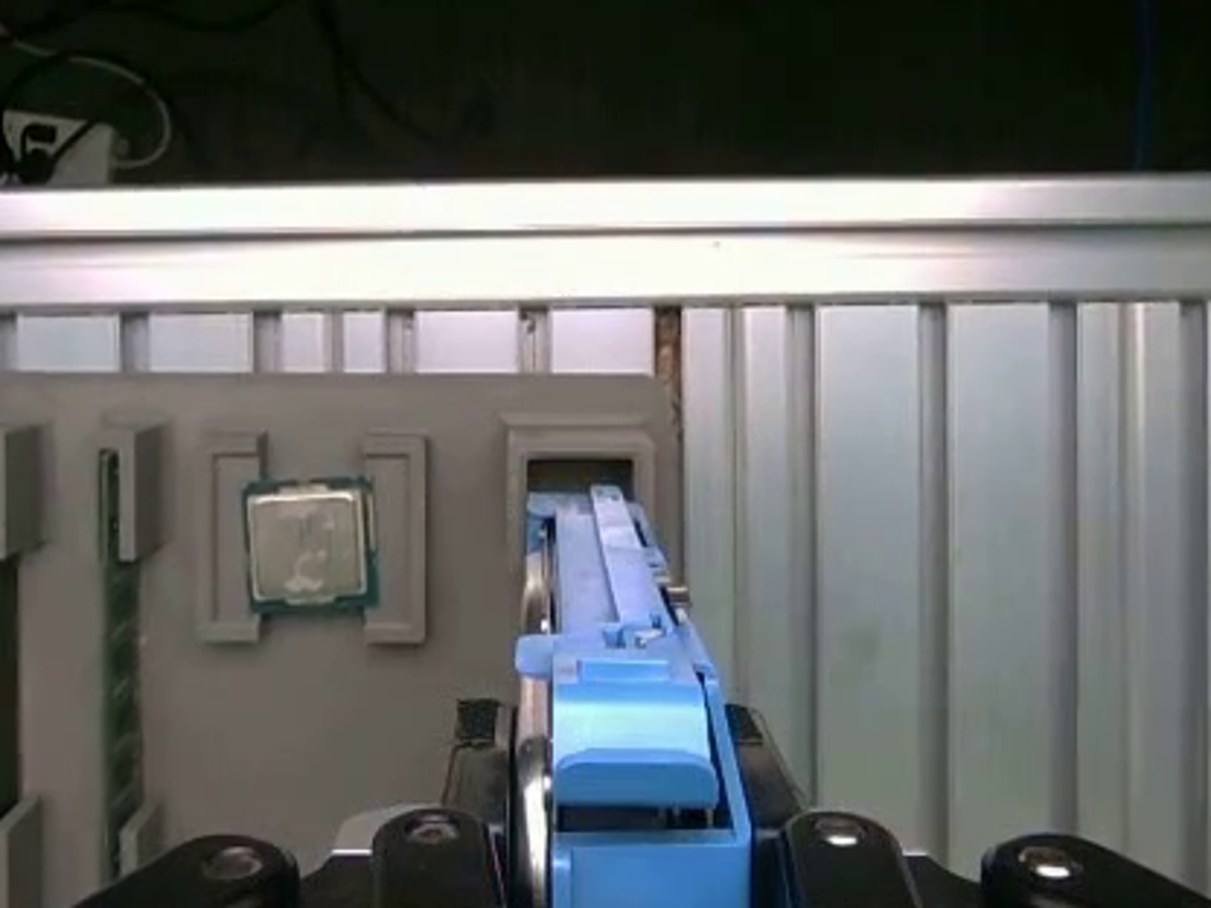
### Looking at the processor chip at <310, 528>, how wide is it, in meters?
0.035 m

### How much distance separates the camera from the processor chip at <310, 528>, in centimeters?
32.4 cm

